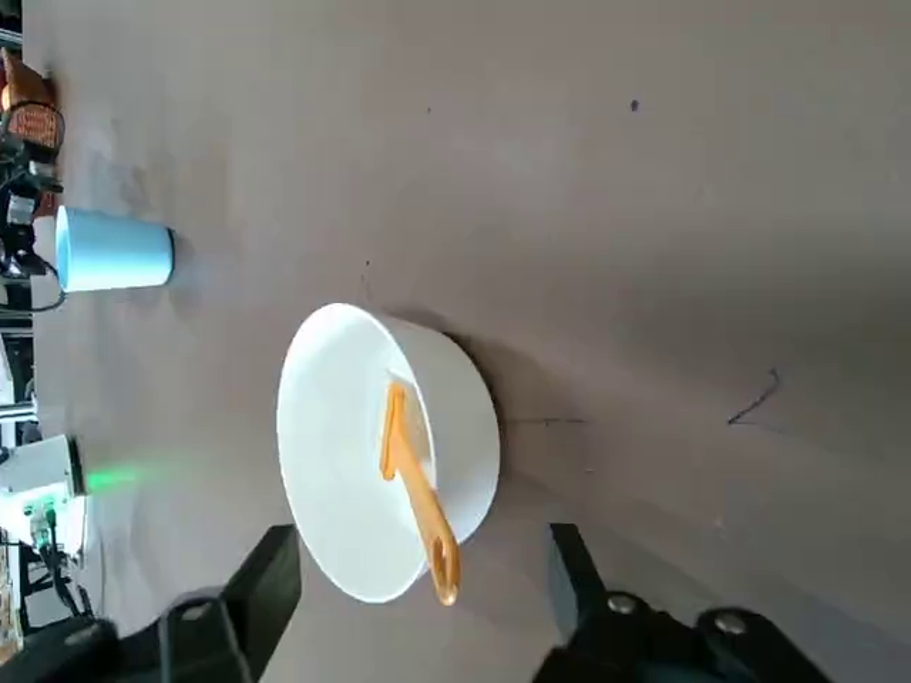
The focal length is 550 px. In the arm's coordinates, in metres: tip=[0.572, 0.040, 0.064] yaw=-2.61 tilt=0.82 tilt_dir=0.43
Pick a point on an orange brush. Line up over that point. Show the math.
Orange brush: at (419, 491)
Going straight down, the gripper lands at: (567, 487)
Gap right in the picture ≈ -0.028 m
Gap up in the picture ≈ 0.001 m
Picture right, in the arm's axes = (cos(yaw), sin(yaw)) = (cos(-2.61), sin(-2.61)) = (-0.862, -0.507)
Picture up, in the arm's axes = (-sin(yaw), cos(yaw)) = (0.507, -0.862)
Move = gap right × picture right + gap up × picture up = -0.028 × (-0.862, -0.507) + 0.001 × (0.507, -0.862) = (0.025, 0.013) m
Goal = tip + move = (0.572, 0.040) + (0.025, 0.013) = (0.597, 0.053) m
Distance to move = √(0.025² + 0.013²) = 0.028 m
Lined up to begin with (within 0.02 m)? 0.028 ≥ 0.02, so no
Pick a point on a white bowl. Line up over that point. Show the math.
White bowl: at (342, 468)
Going straight down, the gripper lands at: (567, 487)
Gap right in the picture ≈ -0.119 m
Gap up in the picture ≈ -0.013 m, after correcting for the viewing angle (in raw pixels, the point is above the landing spot)
Picture right, in the arm's axes = (cos(yaw), sin(yaw)) = (cos(-2.61), sin(-2.61)) = (-0.862, -0.507)
Picture up, in the arm's axes = (-sin(yaw), cos(yaw)) = (0.507, -0.862)
Move = gap right × picture right + gap up × picture up = -0.119 × (-0.862, -0.507) + (-0.013) × (0.507, -0.862) = (0.096, 0.072) m
Goal = tip + move = (0.572, 0.040) + (0.096, 0.072) = (0.668, 0.112) m
Distance to move = √(0.096² + 0.072²) = 0.120 m
Lined up to begin with (within 0.02 m)? 0.120 ≥ 0.02, so no
